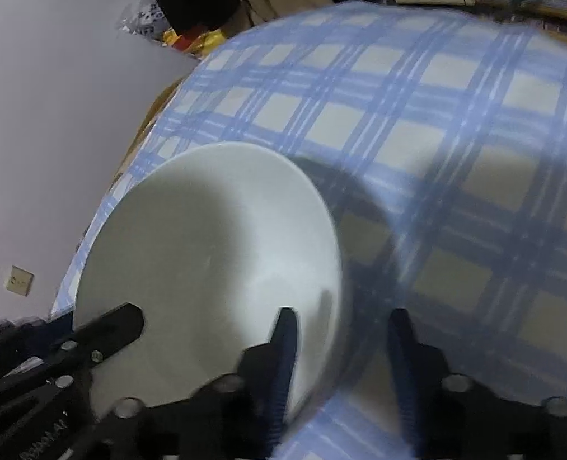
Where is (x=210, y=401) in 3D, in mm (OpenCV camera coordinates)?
(-19, 41, 74)

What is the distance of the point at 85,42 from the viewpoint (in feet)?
2.52

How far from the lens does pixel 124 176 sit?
32.7 cm

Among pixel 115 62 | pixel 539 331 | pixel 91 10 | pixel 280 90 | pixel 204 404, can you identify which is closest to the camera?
pixel 204 404

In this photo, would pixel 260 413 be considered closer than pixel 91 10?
Yes

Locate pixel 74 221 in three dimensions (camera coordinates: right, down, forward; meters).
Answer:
(-0.690, -0.027, 0.983)

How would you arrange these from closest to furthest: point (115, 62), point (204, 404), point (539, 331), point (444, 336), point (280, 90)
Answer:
point (204, 404) < point (539, 331) < point (444, 336) < point (280, 90) < point (115, 62)

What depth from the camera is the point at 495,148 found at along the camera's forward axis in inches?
5.41

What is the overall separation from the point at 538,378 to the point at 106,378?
18.0 cm

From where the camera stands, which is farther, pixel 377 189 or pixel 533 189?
pixel 377 189

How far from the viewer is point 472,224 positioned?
132mm

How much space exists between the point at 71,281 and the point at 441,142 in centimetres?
36.6

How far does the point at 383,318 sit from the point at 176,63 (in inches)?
43.50

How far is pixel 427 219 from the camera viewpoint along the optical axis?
144 mm

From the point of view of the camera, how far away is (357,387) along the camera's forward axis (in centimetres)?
13.2

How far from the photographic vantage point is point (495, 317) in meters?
0.11

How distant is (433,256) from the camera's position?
0.14 m

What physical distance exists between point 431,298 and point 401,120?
0.10m

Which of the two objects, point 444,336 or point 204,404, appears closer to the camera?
point 204,404

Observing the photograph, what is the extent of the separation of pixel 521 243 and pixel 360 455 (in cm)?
11.0

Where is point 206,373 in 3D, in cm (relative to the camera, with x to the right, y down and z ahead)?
(-4.2, 7.3, 16.5)

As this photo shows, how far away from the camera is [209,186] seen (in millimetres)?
164

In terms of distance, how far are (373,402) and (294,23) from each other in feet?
1.01
